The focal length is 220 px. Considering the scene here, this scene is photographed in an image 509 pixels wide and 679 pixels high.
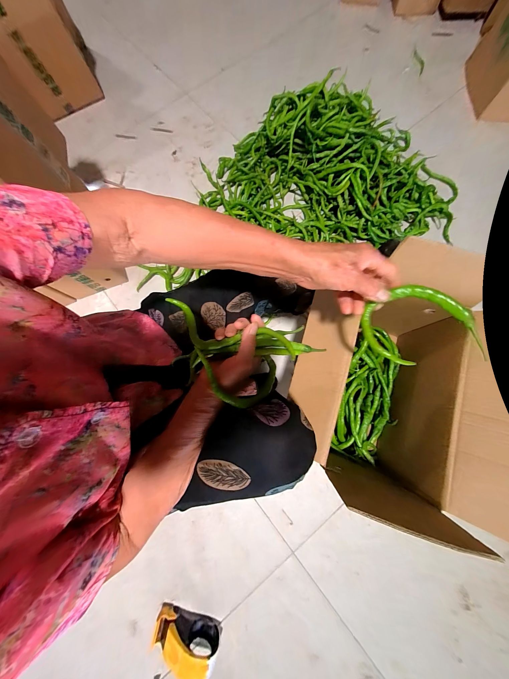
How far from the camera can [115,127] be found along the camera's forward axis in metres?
1.010

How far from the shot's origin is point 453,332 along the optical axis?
44.2 centimetres

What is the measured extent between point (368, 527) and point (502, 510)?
1.385 feet

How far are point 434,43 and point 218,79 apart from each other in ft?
3.645

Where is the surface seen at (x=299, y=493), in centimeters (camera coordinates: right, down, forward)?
(13.4, 46.2, 66.0)

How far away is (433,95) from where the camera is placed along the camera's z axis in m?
1.037

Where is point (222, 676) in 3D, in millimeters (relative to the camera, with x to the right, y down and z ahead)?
(-91, 957, 623)

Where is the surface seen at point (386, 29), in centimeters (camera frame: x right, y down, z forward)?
(67.6, -158.2, 111.9)

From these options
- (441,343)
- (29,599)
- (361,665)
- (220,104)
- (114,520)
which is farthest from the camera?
(220,104)

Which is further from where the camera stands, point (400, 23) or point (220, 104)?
point (400, 23)

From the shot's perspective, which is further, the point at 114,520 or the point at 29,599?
the point at 114,520

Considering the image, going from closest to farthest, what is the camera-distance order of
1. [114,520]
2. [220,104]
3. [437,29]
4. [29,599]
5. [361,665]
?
[29,599] → [114,520] → [361,665] → [220,104] → [437,29]

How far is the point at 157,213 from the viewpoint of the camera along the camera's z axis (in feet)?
0.830

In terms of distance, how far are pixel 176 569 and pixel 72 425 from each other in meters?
0.770

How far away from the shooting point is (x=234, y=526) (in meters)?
0.670

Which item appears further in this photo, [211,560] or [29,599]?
[211,560]

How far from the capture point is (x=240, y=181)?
0.855 meters

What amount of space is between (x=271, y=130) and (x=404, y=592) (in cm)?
155.1

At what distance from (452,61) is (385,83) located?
325 millimetres

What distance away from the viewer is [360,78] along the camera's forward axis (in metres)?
1.141

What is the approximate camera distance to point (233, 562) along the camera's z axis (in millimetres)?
653

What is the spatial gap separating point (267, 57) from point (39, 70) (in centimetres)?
108.5

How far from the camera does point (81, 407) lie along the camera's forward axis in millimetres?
222
